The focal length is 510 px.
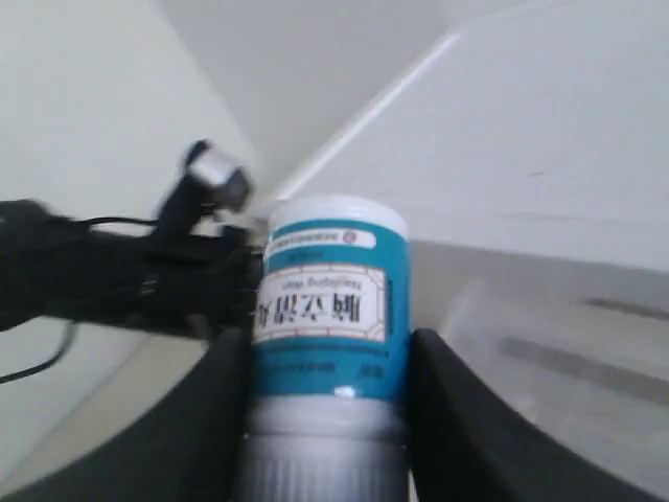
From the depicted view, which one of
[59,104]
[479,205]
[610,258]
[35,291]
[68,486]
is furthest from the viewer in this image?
[59,104]

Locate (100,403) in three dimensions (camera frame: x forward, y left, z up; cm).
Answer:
(78.1, 34.8, -26.3)

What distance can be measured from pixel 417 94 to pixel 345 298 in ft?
1.030

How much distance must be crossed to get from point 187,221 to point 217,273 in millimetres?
45

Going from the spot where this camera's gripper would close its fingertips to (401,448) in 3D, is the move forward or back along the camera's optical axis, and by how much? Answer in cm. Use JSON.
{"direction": "back", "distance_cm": 2.4}

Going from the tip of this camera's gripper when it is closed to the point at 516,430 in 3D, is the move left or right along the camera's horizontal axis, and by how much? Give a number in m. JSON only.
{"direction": "right", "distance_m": 0.028}

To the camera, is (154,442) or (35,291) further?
(35,291)

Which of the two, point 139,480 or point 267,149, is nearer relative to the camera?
point 139,480

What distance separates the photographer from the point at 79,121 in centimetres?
78.2

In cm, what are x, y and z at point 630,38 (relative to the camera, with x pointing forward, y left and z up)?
(27.0, -15.5, 9.9)

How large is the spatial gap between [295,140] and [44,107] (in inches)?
14.35

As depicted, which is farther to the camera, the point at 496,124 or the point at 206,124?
the point at 206,124

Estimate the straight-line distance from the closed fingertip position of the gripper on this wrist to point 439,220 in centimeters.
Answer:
12.3

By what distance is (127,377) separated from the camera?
0.801m

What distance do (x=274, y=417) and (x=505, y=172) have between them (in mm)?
175

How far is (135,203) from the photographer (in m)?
0.832

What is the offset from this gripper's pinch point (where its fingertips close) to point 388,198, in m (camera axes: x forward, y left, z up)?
(0.158, -0.031, 0.048)

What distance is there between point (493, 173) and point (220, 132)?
2.433 ft

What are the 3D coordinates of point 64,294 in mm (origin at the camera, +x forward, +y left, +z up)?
(301, 156, -38)

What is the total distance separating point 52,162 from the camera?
761mm

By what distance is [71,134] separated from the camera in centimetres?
77.5

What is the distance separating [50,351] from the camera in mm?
796

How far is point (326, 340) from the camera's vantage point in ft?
0.315

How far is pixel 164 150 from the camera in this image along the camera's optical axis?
856 mm

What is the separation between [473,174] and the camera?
0.246 metres

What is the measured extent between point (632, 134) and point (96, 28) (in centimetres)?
81.0

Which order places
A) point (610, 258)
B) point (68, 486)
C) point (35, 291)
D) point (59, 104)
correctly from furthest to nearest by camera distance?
point (59, 104) → point (35, 291) → point (610, 258) → point (68, 486)
